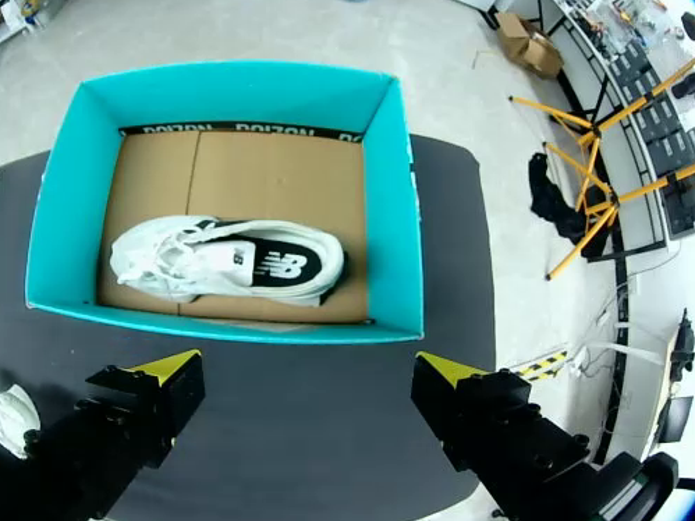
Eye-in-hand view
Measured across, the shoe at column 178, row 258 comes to 7.8 centimeters.
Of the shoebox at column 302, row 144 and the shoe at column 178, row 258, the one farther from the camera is the shoebox.
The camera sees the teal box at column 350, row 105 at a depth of 34.5 centimeters.
